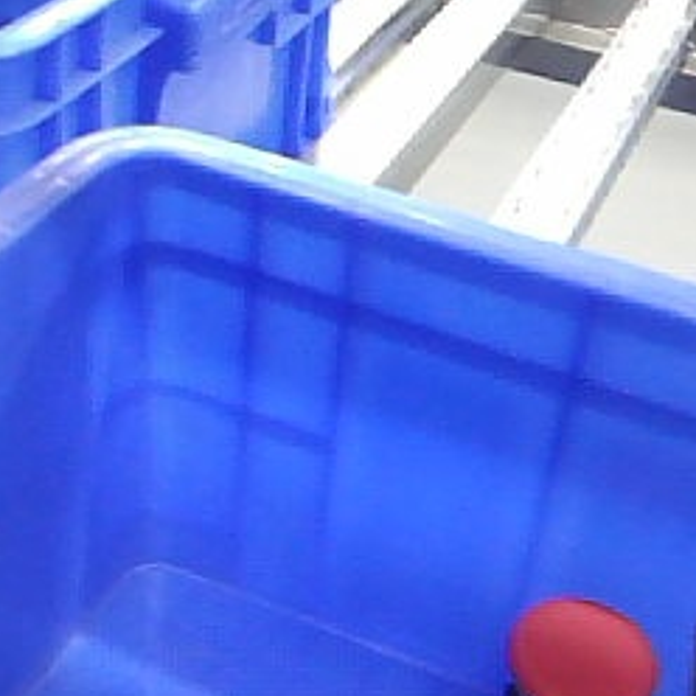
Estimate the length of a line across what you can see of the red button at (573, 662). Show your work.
Actual size: about 3.6 cm
Endpoints: (512, 662), (658, 662)
Size in the image = 658 - 512 = 146 px
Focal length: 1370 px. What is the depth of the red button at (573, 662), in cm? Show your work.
Distance from the camera = focal length * actual size / size in the image = 1370 * 3.6 / 146 = 33.8 cm
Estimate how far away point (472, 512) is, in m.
0.39
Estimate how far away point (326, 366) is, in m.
0.38
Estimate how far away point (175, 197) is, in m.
0.37
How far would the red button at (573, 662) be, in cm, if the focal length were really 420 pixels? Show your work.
Distance from the camera = focal length * actual size / size in the image = 420 * 3.6 / 146 = 10.4 cm
